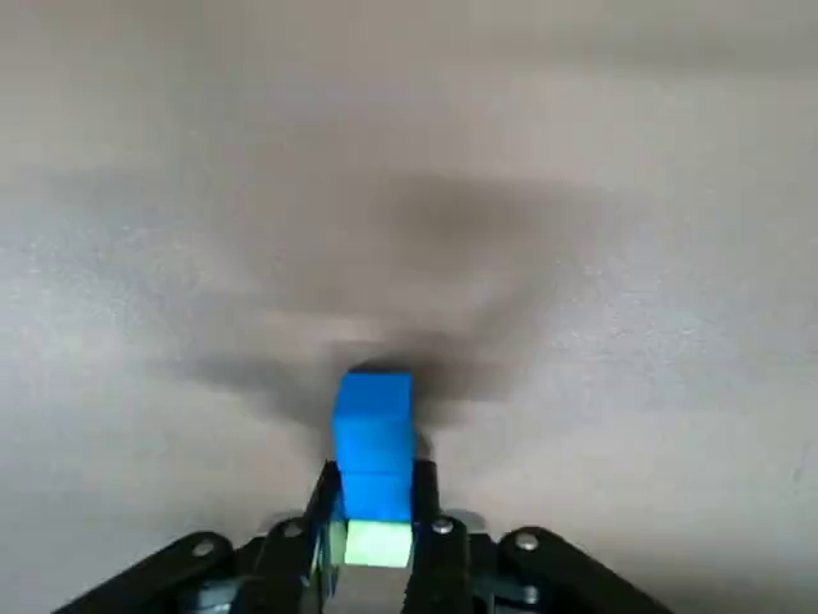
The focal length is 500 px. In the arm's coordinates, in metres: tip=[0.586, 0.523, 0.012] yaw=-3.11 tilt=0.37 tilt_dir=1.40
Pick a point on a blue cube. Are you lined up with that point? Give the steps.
Blue cube: at (375, 427)
Going straight down, the gripper lands at: (383, 482)
Error right in the image ~ 0.001 m
Error up in the image ~ 0.040 m
Image right, in the arm's axes = (cos(yaw), sin(yaw)) = (cos(-3.11), sin(-3.11)) = (-1.000, -0.032)
Image up, in the arm's axes = (-sin(yaw), cos(yaw)) = (0.032, -1.000)
Move = error right * image right + error up * image up = 0.001 * (-1.000, -0.032) + 0.040 * (0.032, -1.000) = (0.000, -0.040) m
New position = tip + move = (0.586, 0.523) + (0.000, -0.040) = (0.586, 0.483) m
Distance to move = sqrt(0.000**2 + (-0.040)**2) = 0.040 m
Lined up (within 0.02 m)? 0.040 >= 0.02, so no
